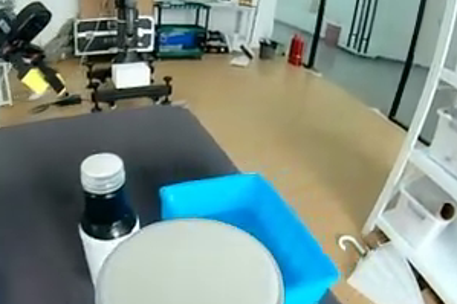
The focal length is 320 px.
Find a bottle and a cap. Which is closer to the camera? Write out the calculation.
Bottle: pixel (110, 220), depth ~ 30.1 cm
Cap: pixel (188, 292), depth ~ 6.9 cm
Comparison: 6.9 < 30.1
Answer: cap
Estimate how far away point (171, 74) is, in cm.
337.6
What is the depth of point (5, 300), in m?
0.357
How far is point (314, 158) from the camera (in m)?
2.303
